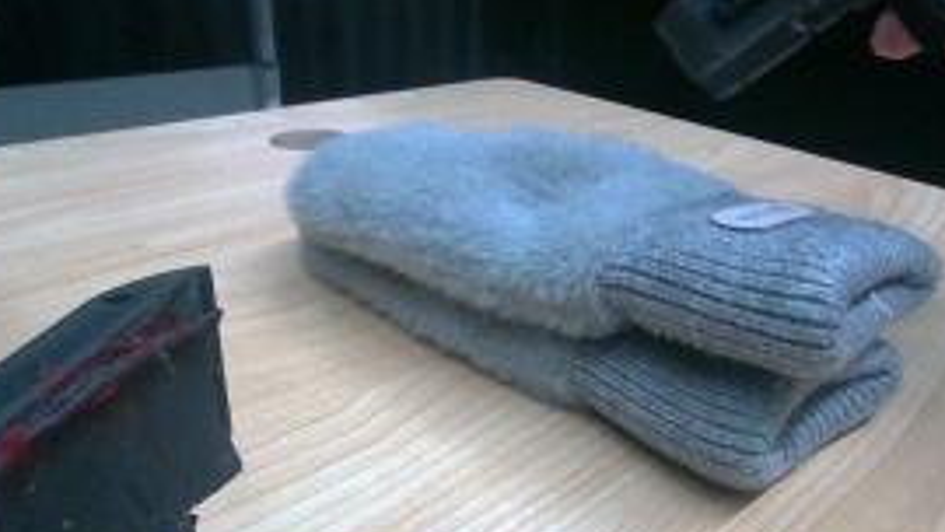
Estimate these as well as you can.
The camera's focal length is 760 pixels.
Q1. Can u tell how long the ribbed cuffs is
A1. 8.2 cm

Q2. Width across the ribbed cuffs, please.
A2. 3.4 cm

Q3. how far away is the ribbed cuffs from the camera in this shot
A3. 17.3 cm

